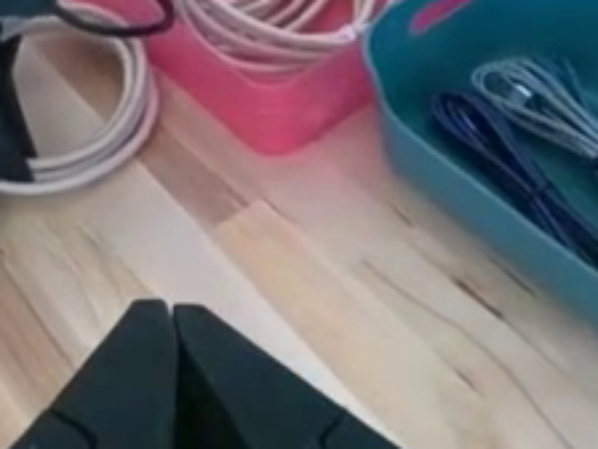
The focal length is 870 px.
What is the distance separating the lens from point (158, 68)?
0.54 meters

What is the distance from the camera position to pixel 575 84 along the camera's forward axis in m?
0.51

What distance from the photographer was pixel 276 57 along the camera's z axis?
1.664 ft

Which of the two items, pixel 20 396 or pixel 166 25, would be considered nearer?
pixel 20 396

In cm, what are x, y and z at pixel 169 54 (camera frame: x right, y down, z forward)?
(-7.7, -10.1, 51.4)

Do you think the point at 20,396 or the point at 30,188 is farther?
the point at 30,188

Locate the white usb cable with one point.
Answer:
(86, 108)

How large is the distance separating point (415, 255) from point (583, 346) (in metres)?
0.08

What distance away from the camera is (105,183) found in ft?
1.60

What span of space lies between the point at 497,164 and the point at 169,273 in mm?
175

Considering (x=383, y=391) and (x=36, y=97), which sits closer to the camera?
(x=383, y=391)

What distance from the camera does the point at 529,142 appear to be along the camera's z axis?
48.8 centimetres

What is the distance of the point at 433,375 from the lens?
0.42 metres

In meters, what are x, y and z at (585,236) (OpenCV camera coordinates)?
(0.129, 0.005, 0.447)

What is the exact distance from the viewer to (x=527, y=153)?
48.1 cm

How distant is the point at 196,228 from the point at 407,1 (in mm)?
157

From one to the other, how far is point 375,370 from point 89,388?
0.35 metres

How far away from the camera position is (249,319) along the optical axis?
1.436 feet
